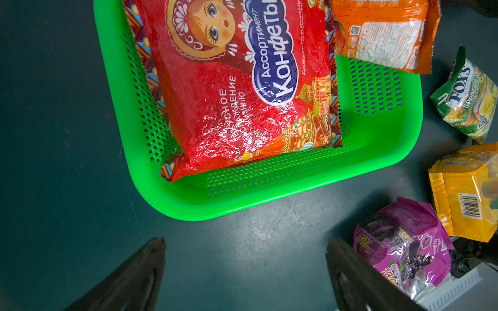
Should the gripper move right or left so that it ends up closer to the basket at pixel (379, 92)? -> Right
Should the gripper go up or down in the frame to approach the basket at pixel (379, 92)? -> Up
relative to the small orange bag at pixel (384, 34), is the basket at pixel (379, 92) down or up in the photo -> Down
